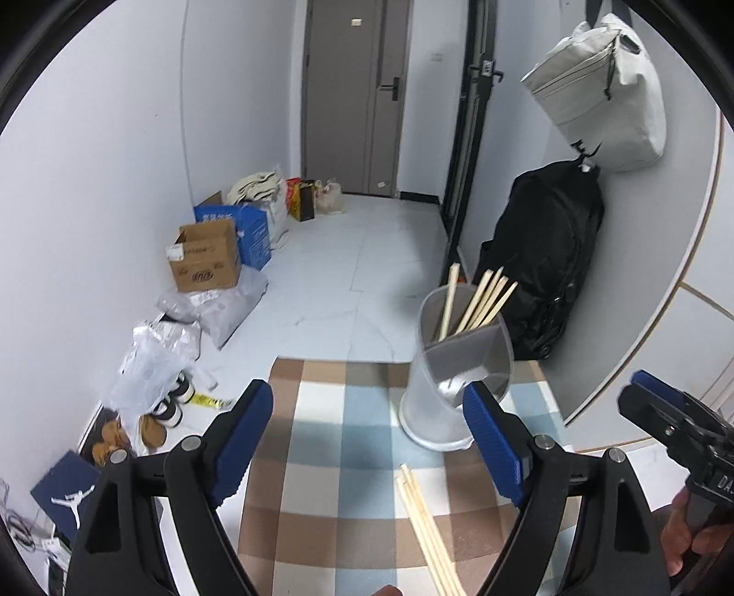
Between pixel (197, 221) and the grey door near (358, 96), the one closer to the camera is pixel (197, 221).
The photo places the translucent round utensil holder near (431, 412) at a depth of 274 mm.
The distance between the lens and the black backpack near (545, 266) is 401 mm.
Judging by eye, the checked tablecloth near (330, 463) is 302 mm from the camera.
The range from the camera to pixel (312, 88) is 1765 mm.
